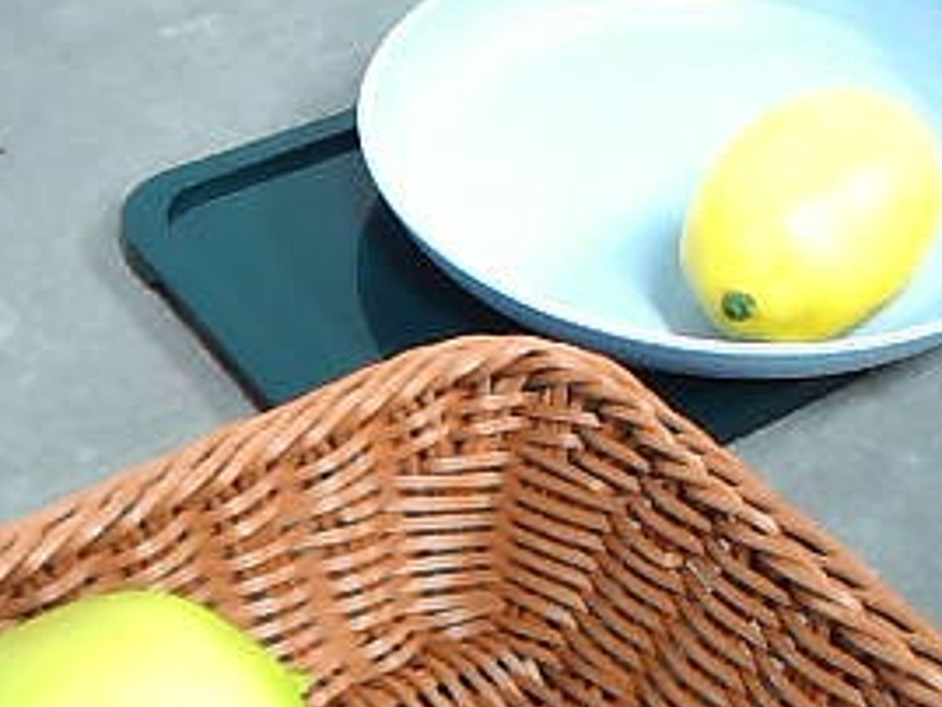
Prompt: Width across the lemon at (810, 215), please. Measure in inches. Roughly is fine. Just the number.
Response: 3

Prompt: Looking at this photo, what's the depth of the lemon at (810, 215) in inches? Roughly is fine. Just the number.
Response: 15

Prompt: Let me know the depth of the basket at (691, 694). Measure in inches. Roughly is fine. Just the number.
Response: 12

